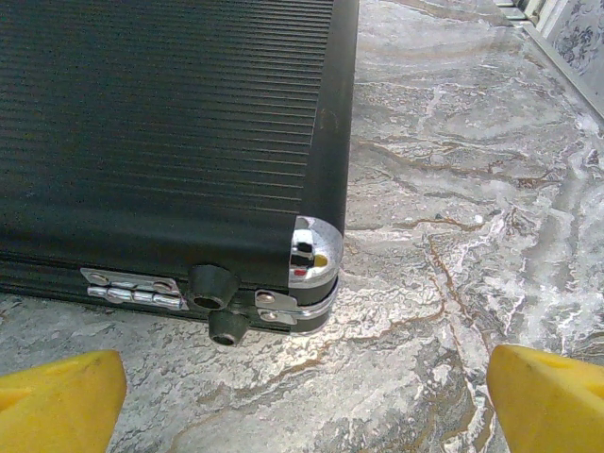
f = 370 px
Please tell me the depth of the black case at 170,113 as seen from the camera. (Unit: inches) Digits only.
5.0

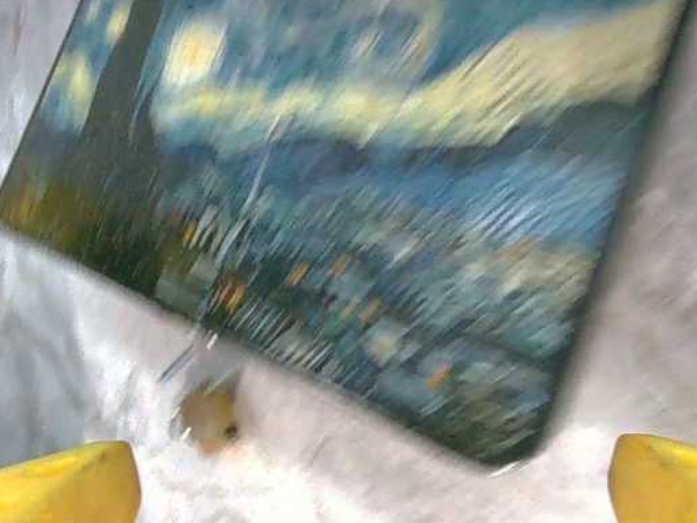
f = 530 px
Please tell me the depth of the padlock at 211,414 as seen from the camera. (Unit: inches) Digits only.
10.0

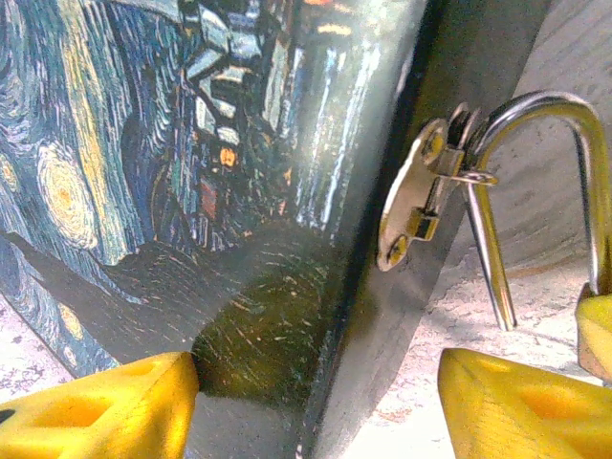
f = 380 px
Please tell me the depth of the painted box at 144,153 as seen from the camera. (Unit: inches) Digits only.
3.0

